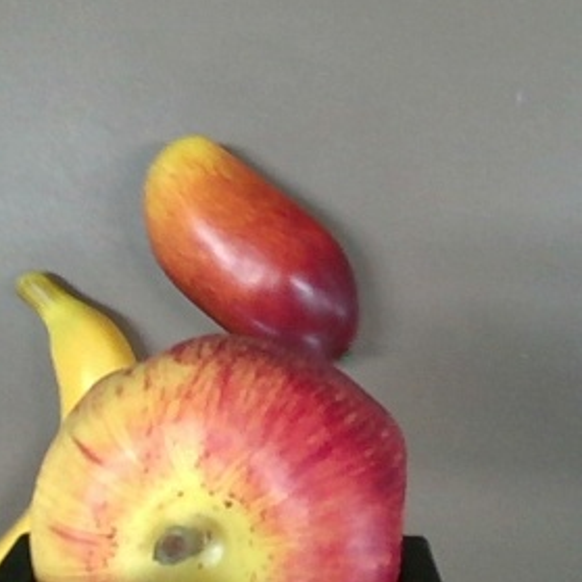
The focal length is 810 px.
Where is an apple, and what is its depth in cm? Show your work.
Position in the image: (217, 537)
Edges: (30, 504), (397, 573)
Span in pixels = sqrt((397 - 30)^2 + (573 - 504)^2) = 373 px
Physical span ≈ 6.3 cm
Depth = focal length * physical span / span in pixels = 810 * 6.3 / 373 = 13.7 cm
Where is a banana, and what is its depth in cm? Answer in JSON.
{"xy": [82, 343], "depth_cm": 37.7}
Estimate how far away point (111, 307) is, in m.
0.403
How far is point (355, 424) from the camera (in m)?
0.136
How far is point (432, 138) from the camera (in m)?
0.387
